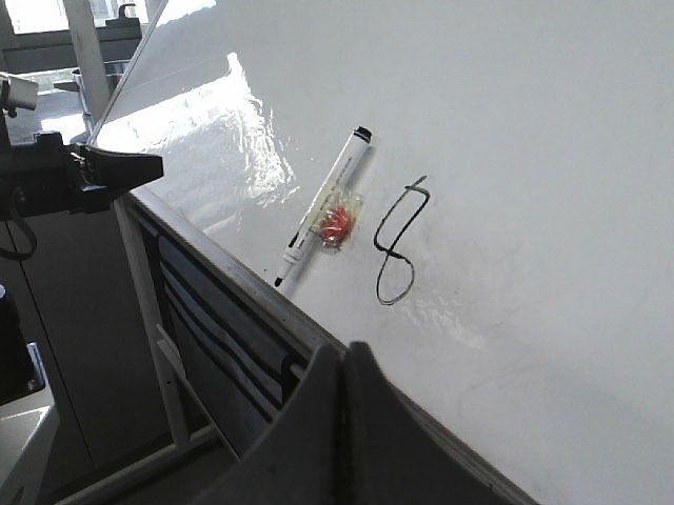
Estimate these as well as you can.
Camera-to-pixel (238, 77) range, in cm? Use a full sentence. By my estimate, pixel (238, 77) is 59.2 centimeters from the camera.
Camera-to-pixel (370, 203) range, in cm? Use a full sentence. By my estimate, pixel (370, 203) is 38.6 centimeters from the camera.
Camera-to-pixel (415, 260) range, in cm? Use a full sentence. By my estimate, pixel (415, 260) is 34.1 centimeters from the camera.
Camera-to-pixel (86, 425) range, in cm? Use a full sentence. By my estimate, pixel (86, 425) is 116.7 centimeters from the camera.
